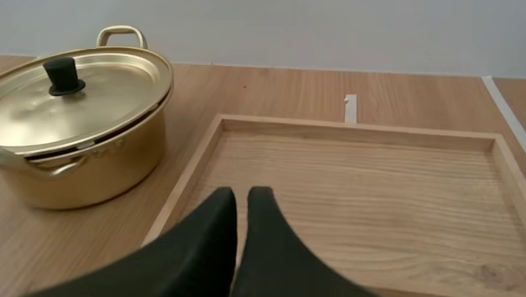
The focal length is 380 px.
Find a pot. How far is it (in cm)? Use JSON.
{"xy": [69, 120], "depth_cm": 28.2}
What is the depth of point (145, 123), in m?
0.287
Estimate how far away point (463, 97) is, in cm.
42.7
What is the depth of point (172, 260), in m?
0.068
